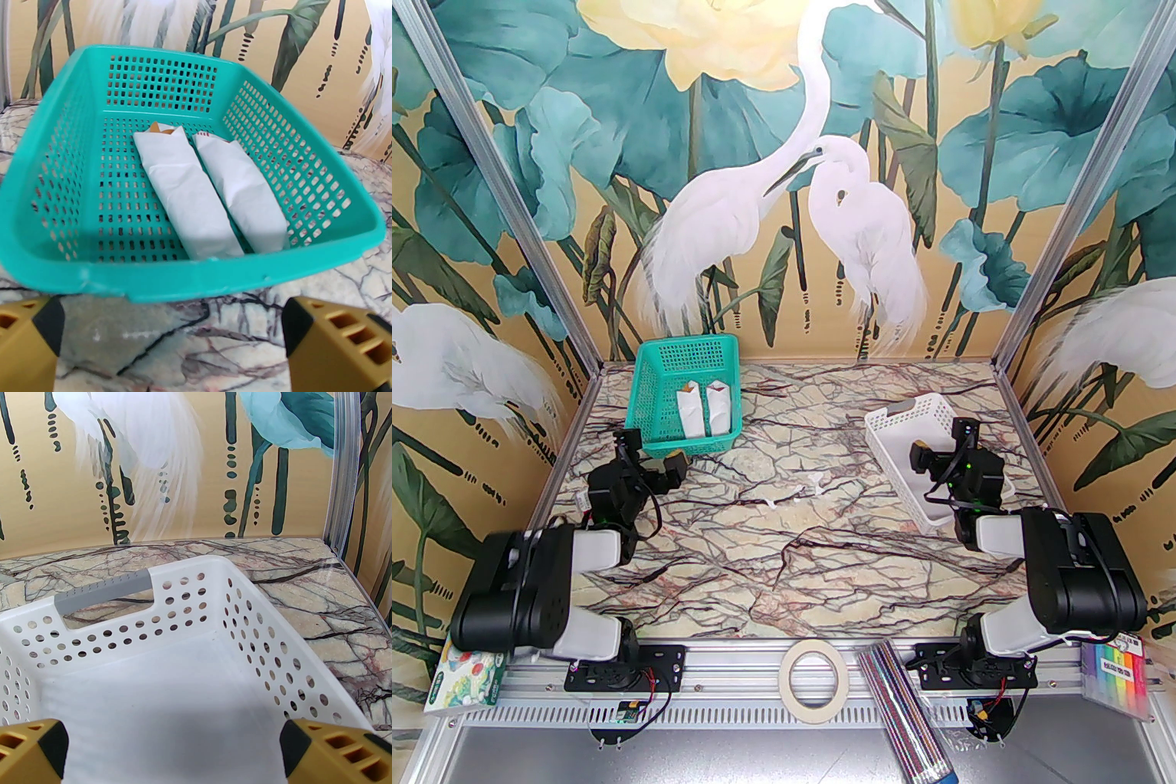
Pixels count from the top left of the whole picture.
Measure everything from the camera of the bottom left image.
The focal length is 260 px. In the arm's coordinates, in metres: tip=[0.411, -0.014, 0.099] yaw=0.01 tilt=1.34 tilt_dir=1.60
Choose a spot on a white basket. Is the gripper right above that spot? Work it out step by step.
White basket: pixel (104, 590)
Where the gripper would land: (189, 764)
Gap right in the image ≈ -0.059 m
Gap up in the image ≈ 0.113 m
Image right, in the arm's axes = (cos(yaw), sin(yaw)) = (cos(0.01), sin(0.01)) = (1.000, 0.010)
Image up, in the arm's axes = (-sin(yaw), cos(yaw)) = (-0.010, 1.000)
Move = gap right × image right + gap up × image up = -0.059 × (1.000, 0.010) + 0.113 × (-0.010, 1.000) = (-0.060, 0.112) m
Target = tip + move = (0.411, -0.014) + (-0.060, 0.112) = (0.351, 0.098) m
Distance to move = √((-0.060)² + 0.112²) = 0.127 m
Lined up (within 0.02 m)? 0.127 ≥ 0.02, so no
